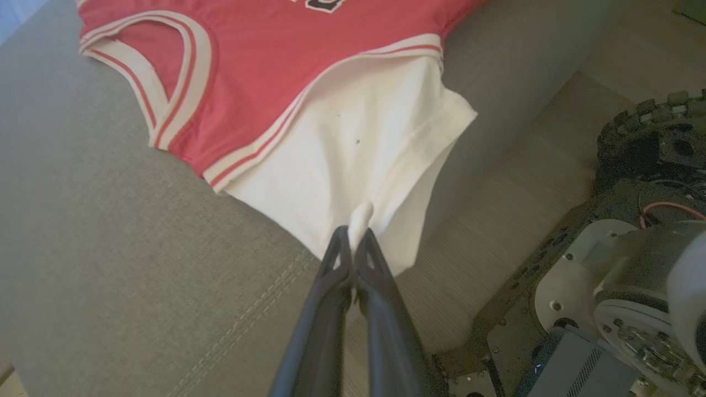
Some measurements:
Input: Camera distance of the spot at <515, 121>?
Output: 206 millimeters
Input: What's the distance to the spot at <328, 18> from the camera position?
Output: 188 millimeters
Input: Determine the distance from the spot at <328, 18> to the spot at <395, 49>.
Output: 71 millimeters
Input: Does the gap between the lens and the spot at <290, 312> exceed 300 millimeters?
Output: no
